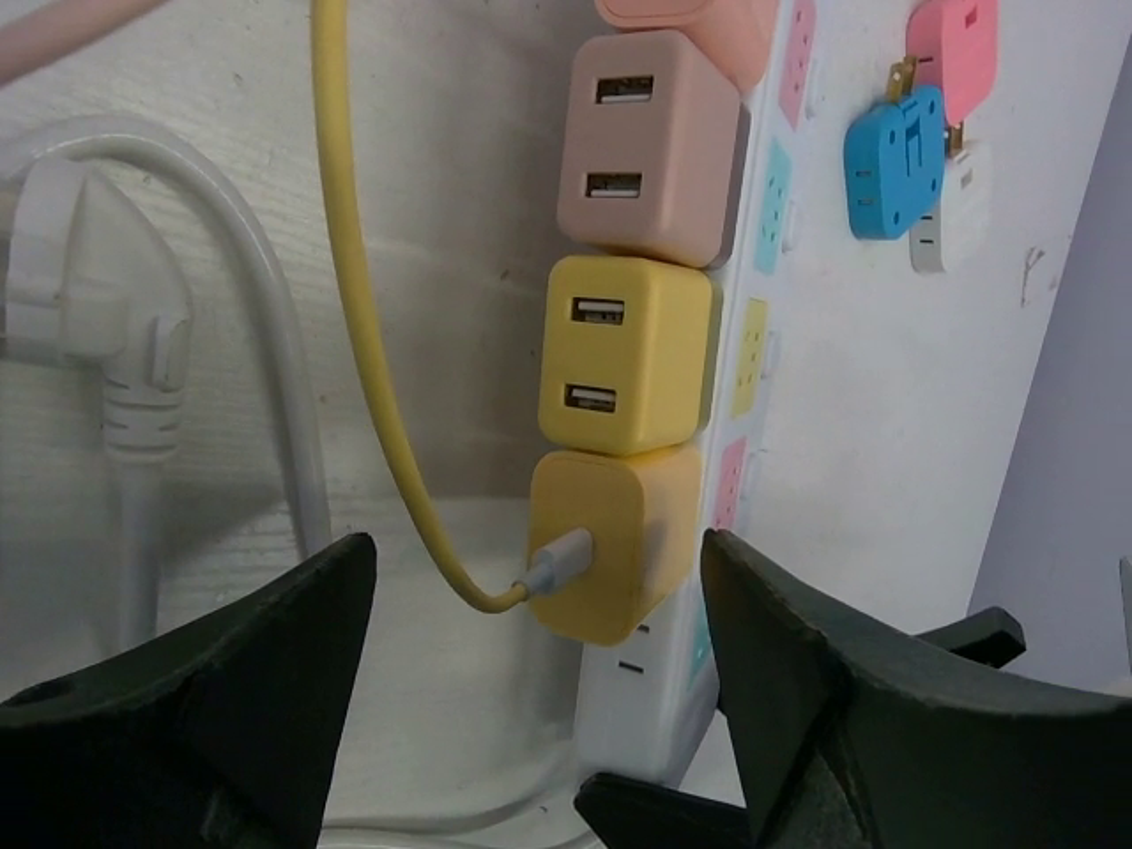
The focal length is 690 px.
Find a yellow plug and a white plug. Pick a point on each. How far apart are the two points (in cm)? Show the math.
Yellow plug: at (634, 503), depth ≈ 14.3 cm
White plug: at (948, 234), depth ≈ 35.3 cm
Offset across the image ≈ 21.4 cm
Depth offset = 35.3 - 14.3 = 21.0 cm
Distance = sqrt(offset across the image^2 + depth offset^2) = sqrt(21.4^2 + 21.0^2) = 30.0 cm
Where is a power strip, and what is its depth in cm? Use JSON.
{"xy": [646, 690], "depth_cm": 19.2}
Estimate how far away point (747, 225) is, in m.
0.167
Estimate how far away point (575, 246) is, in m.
0.205
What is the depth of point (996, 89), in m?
0.393
